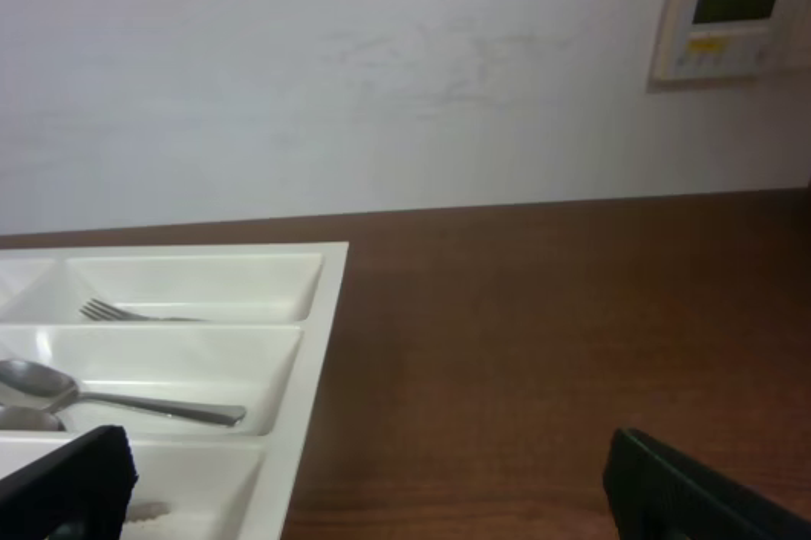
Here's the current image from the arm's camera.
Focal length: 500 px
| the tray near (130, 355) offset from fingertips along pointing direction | 229mm |
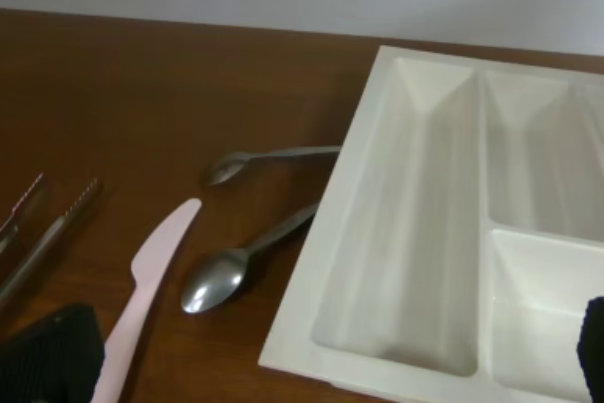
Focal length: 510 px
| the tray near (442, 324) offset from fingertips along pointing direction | 142mm |
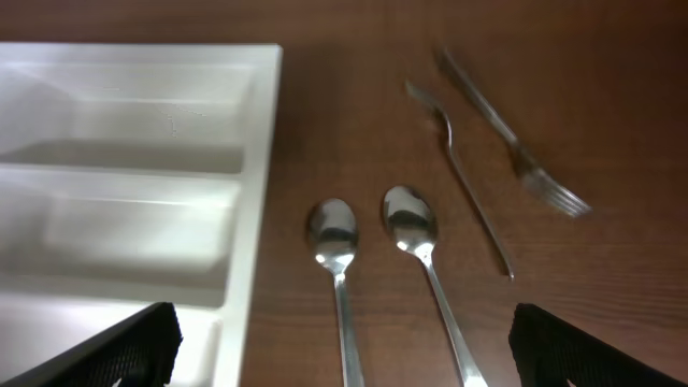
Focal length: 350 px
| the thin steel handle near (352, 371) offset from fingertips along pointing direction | 123mm |
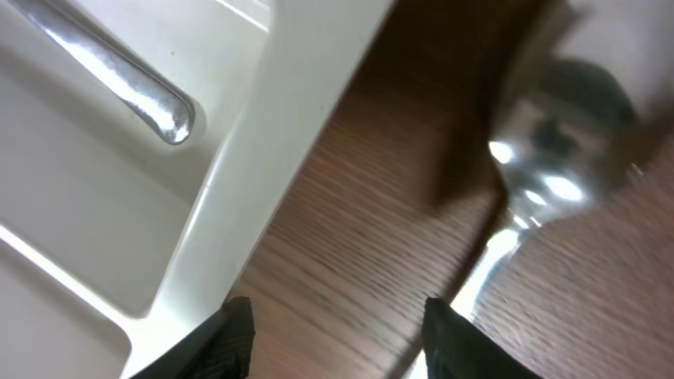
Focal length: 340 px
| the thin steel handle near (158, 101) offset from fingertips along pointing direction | 59mm |
